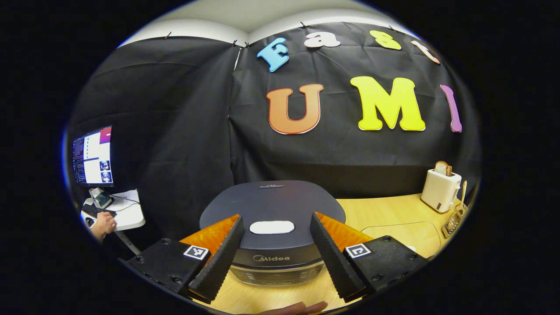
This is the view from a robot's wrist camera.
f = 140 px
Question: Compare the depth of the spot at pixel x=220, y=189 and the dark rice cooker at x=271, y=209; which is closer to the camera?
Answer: dark rice cooker at x=271, y=209

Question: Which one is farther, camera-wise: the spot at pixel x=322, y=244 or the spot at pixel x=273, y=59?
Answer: spot at pixel x=273, y=59

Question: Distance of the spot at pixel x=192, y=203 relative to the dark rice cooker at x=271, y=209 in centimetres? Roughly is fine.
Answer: 75

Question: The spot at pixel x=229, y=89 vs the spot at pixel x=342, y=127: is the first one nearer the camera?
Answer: No

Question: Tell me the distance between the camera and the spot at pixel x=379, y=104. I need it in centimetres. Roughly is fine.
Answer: 42

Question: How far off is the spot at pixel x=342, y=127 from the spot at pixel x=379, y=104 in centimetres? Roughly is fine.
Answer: 21

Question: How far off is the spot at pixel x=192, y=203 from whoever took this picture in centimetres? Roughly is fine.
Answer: 67

